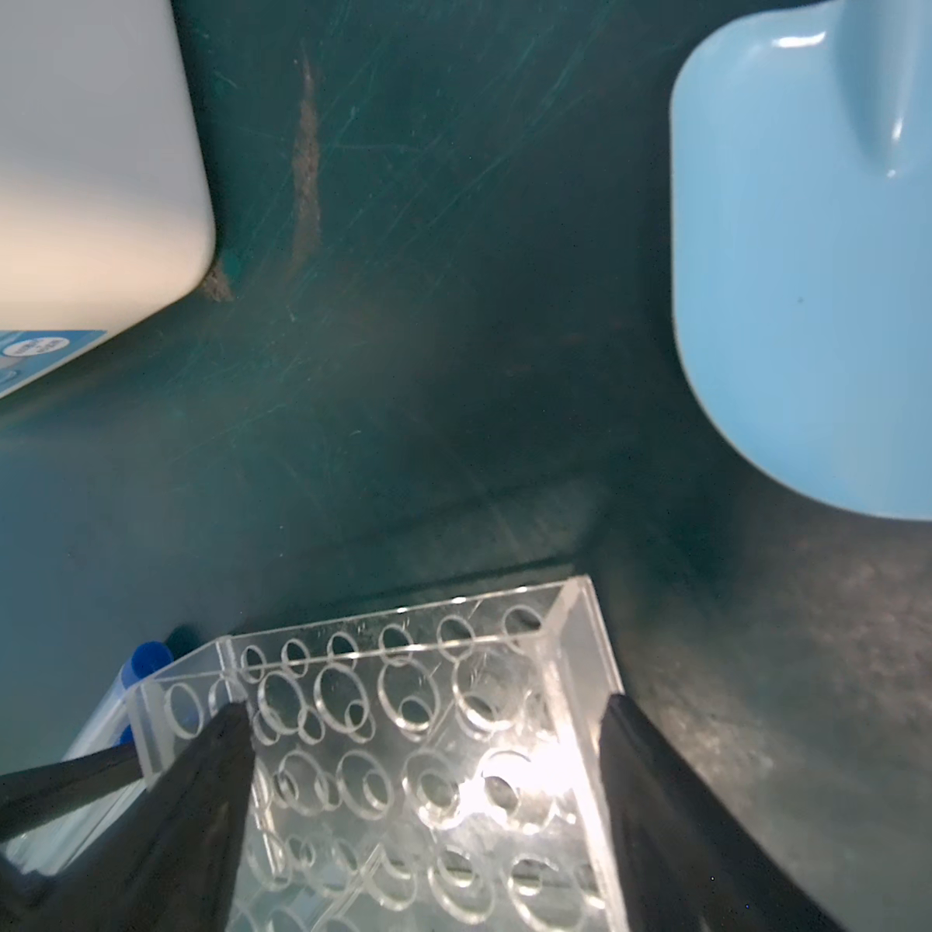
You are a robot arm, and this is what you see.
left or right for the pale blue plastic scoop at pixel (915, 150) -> From what I can see, right.
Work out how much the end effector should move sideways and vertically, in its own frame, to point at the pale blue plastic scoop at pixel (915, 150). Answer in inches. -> The gripper should go 3.5 in to the right and 3.4 in up.
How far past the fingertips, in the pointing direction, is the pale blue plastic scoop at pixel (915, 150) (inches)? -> Estimated 1.6 in.
